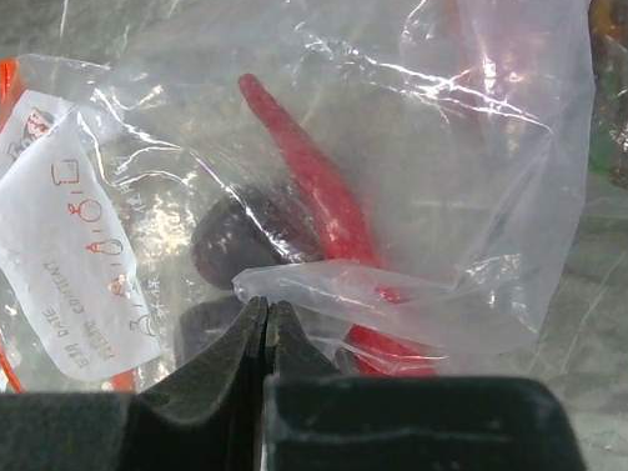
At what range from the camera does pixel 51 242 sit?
0.593 feet

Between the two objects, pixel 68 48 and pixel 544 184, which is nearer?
pixel 544 184

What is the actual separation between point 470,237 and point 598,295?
50 mm

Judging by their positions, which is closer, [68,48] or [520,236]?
[520,236]

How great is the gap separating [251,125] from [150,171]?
52 millimetres

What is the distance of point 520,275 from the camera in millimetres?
189

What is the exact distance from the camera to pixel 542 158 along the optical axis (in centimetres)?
18.9

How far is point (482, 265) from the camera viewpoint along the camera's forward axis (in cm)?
19.2

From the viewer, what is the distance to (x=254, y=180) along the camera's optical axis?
0.216 meters

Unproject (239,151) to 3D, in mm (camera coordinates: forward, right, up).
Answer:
(227, -35, 39)

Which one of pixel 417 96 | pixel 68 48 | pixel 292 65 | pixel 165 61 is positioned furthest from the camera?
pixel 68 48

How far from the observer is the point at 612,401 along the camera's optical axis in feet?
0.587

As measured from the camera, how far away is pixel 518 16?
19.7 centimetres

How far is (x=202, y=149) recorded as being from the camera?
0.230m

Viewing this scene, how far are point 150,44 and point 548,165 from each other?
208 mm

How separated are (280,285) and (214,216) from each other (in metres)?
0.049

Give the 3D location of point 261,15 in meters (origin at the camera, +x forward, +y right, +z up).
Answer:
(0.244, -0.026, 0.109)

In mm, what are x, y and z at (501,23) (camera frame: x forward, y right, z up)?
(200, 74, 84)

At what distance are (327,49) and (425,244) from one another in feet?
0.332

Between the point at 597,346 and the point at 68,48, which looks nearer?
the point at 597,346

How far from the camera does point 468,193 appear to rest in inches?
7.82

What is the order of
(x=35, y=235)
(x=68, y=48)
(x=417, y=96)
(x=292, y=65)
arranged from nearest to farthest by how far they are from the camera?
1. (x=35, y=235)
2. (x=417, y=96)
3. (x=292, y=65)
4. (x=68, y=48)

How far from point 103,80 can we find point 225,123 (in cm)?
8.6
